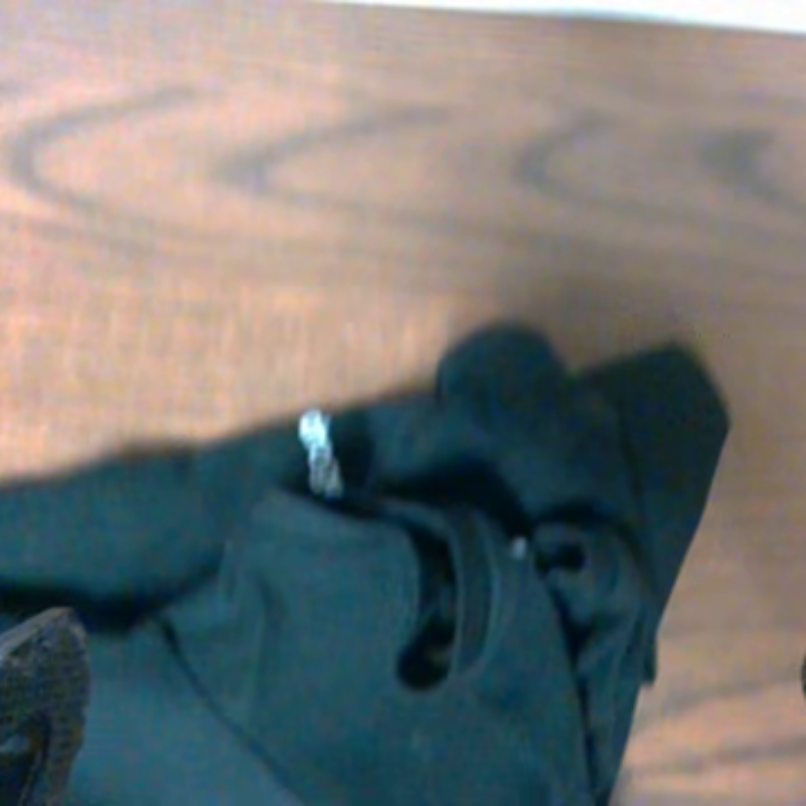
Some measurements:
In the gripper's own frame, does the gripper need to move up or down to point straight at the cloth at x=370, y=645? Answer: down
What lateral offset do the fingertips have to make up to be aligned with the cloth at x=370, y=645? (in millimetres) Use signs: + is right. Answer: -27
